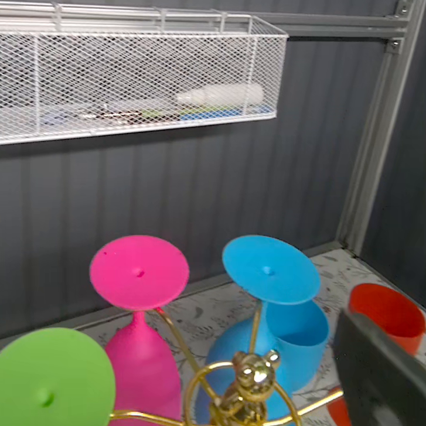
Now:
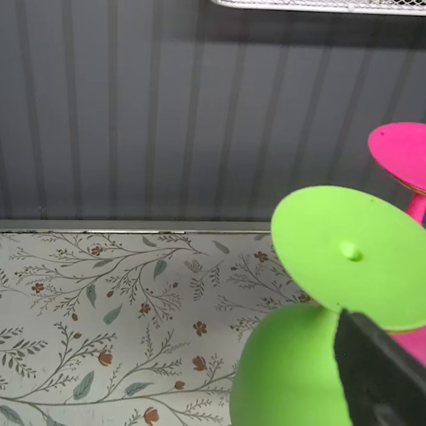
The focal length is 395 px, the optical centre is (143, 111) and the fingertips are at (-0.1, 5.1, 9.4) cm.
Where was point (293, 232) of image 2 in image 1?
out of view
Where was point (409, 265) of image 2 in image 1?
[85, 399]
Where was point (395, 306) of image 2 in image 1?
out of view
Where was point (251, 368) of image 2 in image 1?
out of view
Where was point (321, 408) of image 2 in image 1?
out of view
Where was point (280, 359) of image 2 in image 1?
out of view
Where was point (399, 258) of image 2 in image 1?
[80, 394]
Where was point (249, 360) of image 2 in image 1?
out of view
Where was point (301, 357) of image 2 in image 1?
out of view
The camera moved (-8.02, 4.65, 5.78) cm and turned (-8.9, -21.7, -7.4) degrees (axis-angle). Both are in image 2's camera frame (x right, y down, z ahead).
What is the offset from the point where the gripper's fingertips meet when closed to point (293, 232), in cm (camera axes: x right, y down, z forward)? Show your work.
In image 1: out of view, so can't triangulate
Depth ≈ 19.2 cm
Right of the camera ≈ 7.3 cm
Down from the camera ≈ 5.5 cm
From the fingertips = (right, down, depth) - fingertips = (7.3, 5.5, 19.2) - (-0.1, 5.1, 9.4) = (7.4, 0.4, 9.8) cm
Between the fingers? no
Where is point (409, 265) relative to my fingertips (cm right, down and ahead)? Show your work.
In image 1: (85, 399)
Lens distortion: small
With the camera's turn undone = (85, 399) rotated by (8.9, 21.7, 7.4) degrees = (205, 314)
Disparity in x = 205 - 409 = -204 px
Pixels from centre = 205 - 143 = 62 px
Depth = (focal length * move right - pixels from centre * move ahead) / disparity = (395 * (-8.02) - 62 * 5.78) / (-204) = (-3167.9 - 358.36) / (-204) = -3526.26 / (-204) = 17.3 cm
Right of the camera ≈ 11.7 cm
Down from the camera ≈ 6.3 cm
From the fingertips = (right, down, depth) - fingertips = (11.7, 6.3, 17.3) - (-0.1, 5.1, 9.4) = (11.8, 1.2, 7.9) cm
Between the fingers? no
